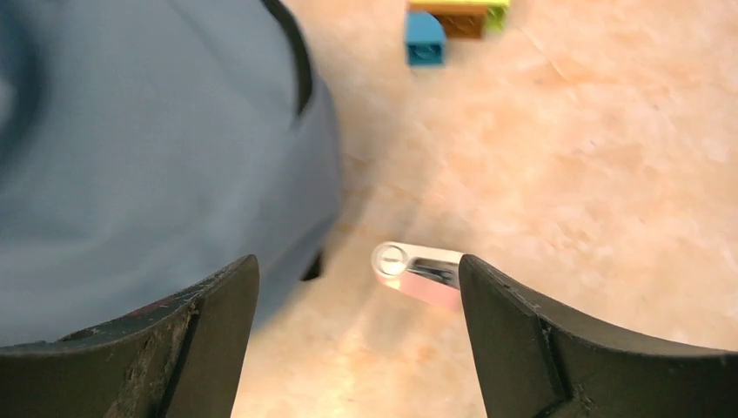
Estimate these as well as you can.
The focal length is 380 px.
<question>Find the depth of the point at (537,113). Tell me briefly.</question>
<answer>The distance between the lens and the point at (537,113) is 11.7 inches.</answer>
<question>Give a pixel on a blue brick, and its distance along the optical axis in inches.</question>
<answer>(425,39), 11.5 inches</answer>
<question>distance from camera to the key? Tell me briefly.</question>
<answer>This image doesn't seem to have a key in it.</answer>
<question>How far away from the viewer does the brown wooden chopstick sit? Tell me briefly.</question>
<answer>I can't answer that: there isn't a brown wooden chopstick in the photo.</answer>
